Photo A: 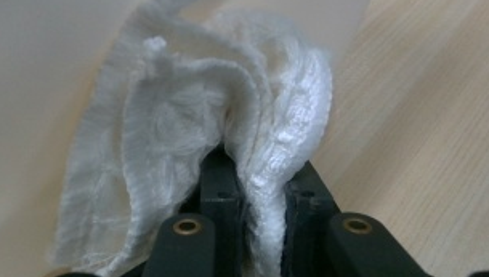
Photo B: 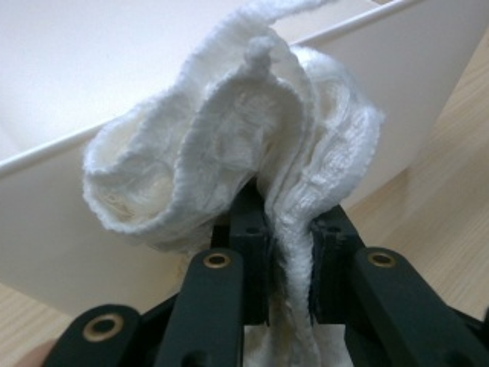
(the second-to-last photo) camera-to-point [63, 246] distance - 4.0 in.
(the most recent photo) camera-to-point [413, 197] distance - 9.0 in.
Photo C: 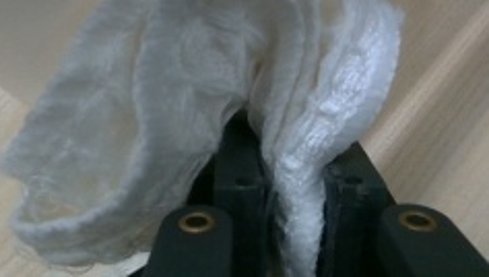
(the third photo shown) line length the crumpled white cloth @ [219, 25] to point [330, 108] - 1.1 in.
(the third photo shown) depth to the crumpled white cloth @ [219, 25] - 3.5 in.
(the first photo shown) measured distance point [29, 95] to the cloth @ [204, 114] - 5.4 in.
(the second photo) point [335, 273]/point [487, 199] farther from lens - Point [487, 199].
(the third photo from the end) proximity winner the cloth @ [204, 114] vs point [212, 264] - Point [212, 264].
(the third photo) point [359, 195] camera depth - 3.1 in.
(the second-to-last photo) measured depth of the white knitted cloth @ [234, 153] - 3.4 in.
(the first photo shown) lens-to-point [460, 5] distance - 8.2 in.
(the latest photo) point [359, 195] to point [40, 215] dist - 2.7 in.
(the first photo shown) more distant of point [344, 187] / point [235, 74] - Point [344, 187].
